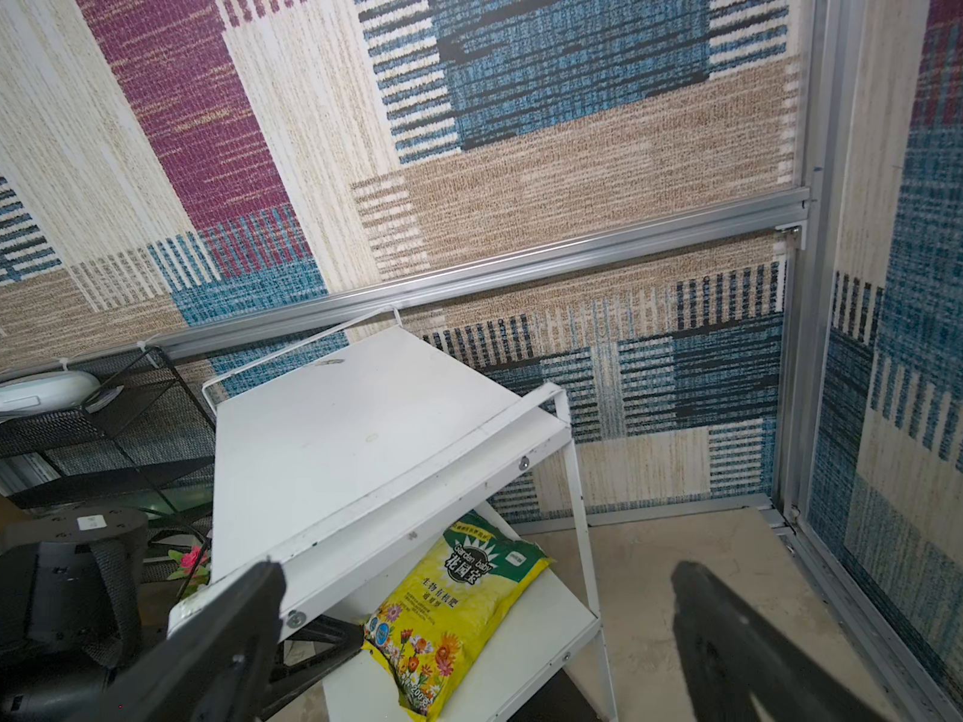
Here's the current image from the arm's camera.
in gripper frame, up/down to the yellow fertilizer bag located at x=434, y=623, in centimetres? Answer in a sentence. According to the wrist camera, the yellow fertilizer bag located at x=434, y=623 sits relative to the claw's center line at 24.8 centimeters down.
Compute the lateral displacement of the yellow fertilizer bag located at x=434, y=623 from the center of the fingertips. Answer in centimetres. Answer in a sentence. Centering the tool tip on the yellow fertilizer bag located at x=434, y=623 calls for a sideways translation of 3.9 centimeters left.
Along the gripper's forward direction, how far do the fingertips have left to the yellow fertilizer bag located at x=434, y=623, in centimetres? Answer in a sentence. Ignoring sideways offset, the yellow fertilizer bag located at x=434, y=623 is ahead of the fingertips along the tool axis by 14.8 centimeters.
